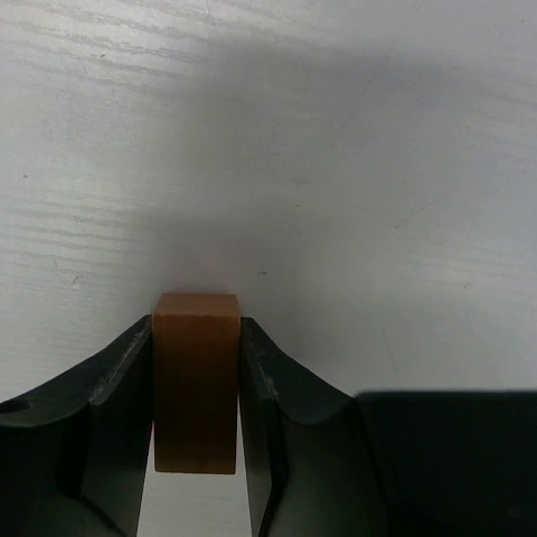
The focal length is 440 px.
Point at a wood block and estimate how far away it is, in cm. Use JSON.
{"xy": [195, 327], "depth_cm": 12.5}
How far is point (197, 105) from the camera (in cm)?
12.3
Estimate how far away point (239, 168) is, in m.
0.130
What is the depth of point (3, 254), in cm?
13.9
